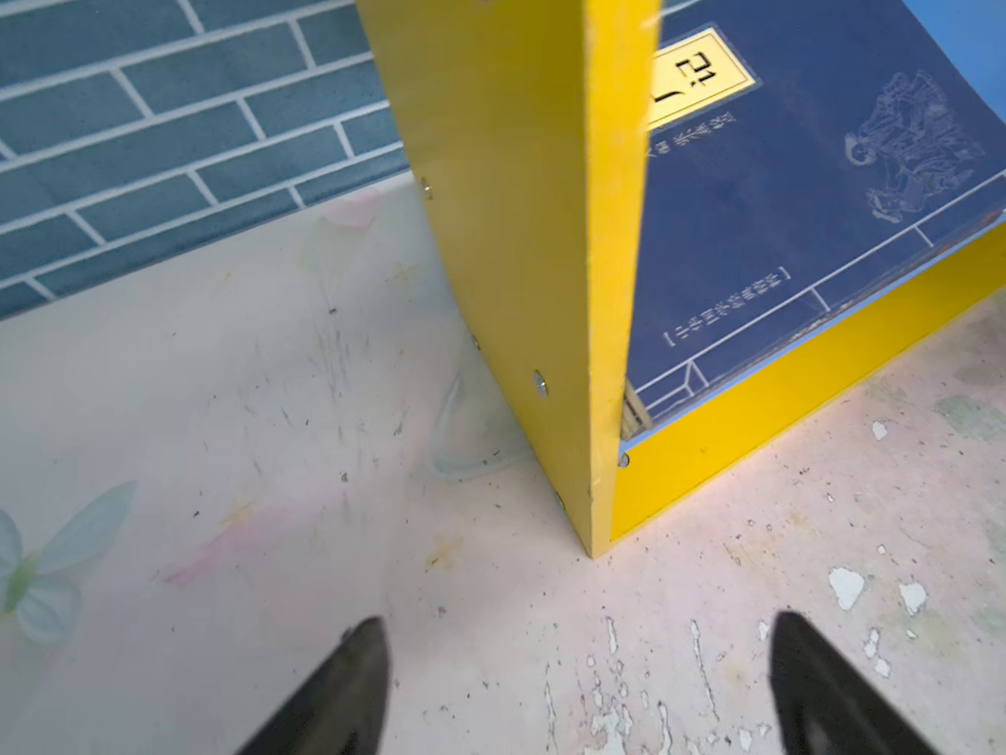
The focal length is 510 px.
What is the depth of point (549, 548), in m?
0.30
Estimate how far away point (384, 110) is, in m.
0.47
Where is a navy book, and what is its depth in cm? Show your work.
Pixel: (834, 160)
Edge pixels: (675, 13), (855, 303)
Size in the image = √((855 − 675)² + (303 − 13)²) = 341 px
Physical size ≈ 12.8 cm
Distance = focal length × physical size / size in the image = 510 × 12.8 / 341 = 19.1 cm
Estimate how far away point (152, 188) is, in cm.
42.4
